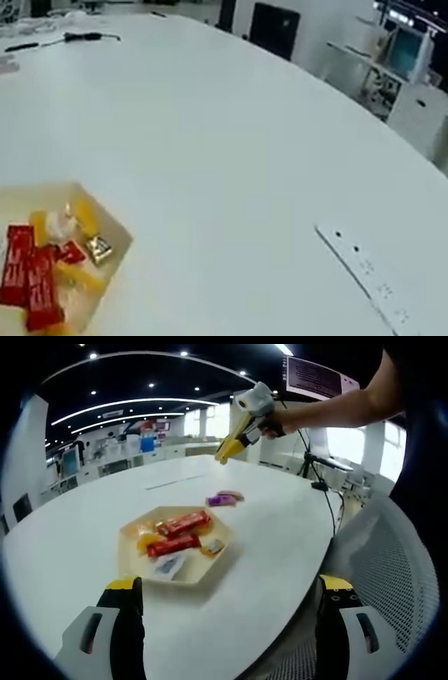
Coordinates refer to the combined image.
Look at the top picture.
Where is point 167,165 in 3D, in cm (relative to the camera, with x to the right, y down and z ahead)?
(-8.3, -0.4, 45.2)

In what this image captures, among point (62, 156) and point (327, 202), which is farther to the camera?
point (327, 202)

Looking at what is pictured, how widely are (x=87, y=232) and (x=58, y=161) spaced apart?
16.8 centimetres

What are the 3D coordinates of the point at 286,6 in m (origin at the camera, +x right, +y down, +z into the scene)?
(0.654, -1.519, 2.620)

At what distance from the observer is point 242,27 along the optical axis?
3.114 metres

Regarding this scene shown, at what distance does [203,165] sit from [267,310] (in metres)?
0.245

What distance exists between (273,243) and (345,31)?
254.4 cm

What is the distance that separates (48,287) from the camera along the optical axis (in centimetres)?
21.6

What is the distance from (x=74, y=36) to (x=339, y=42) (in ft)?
7.944

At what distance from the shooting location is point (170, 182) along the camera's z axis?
42.5cm

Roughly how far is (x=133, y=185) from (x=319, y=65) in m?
2.715

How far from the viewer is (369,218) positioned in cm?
46.8

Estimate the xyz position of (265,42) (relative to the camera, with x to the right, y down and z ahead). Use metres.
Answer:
(0.419, -1.138, 2.645)

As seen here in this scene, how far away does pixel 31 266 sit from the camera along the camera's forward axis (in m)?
0.234

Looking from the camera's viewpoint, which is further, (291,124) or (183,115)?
(291,124)

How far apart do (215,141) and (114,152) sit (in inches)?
6.94

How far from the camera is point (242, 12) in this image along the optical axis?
120.45 inches

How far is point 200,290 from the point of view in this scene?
0.296 metres

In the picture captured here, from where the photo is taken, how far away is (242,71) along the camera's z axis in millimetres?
926

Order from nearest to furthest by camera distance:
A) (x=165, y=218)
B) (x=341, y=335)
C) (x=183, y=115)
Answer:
(x=341, y=335)
(x=165, y=218)
(x=183, y=115)

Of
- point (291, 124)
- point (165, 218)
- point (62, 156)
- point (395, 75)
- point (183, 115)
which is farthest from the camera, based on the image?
point (395, 75)

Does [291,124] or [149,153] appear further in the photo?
[291,124]

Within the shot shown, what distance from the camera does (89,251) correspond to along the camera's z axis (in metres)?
0.288
